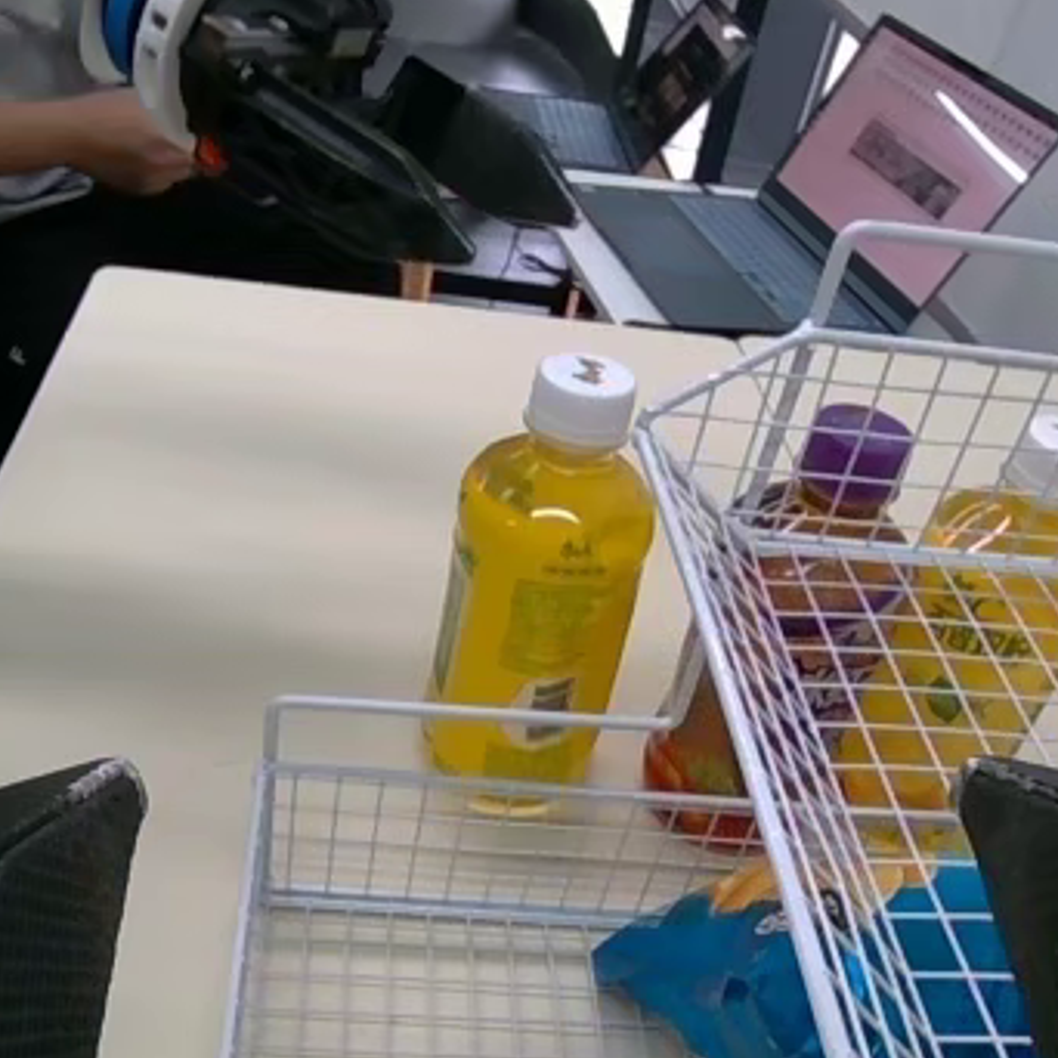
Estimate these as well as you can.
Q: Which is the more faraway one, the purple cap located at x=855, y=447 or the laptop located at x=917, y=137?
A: laptop
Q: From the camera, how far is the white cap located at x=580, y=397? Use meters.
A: 0.325
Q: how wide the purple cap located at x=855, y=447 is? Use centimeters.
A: 2.4
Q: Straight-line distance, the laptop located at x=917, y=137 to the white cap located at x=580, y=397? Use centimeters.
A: 95.2
